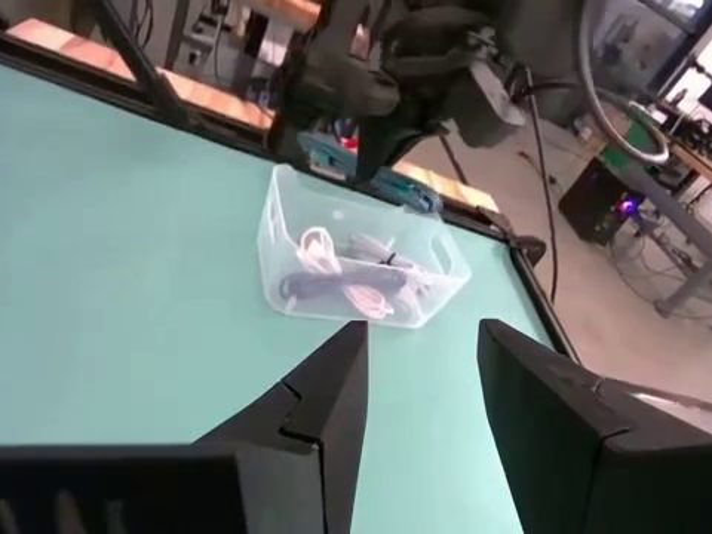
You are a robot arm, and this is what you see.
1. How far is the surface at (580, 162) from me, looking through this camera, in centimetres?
455.3 cm
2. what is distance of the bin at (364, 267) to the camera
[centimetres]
42.1 cm
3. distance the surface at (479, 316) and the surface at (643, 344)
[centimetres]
236.6 cm
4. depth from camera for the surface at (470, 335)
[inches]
21.0 in
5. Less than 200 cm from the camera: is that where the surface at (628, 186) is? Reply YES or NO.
NO
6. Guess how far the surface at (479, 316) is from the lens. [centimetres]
56.7 cm
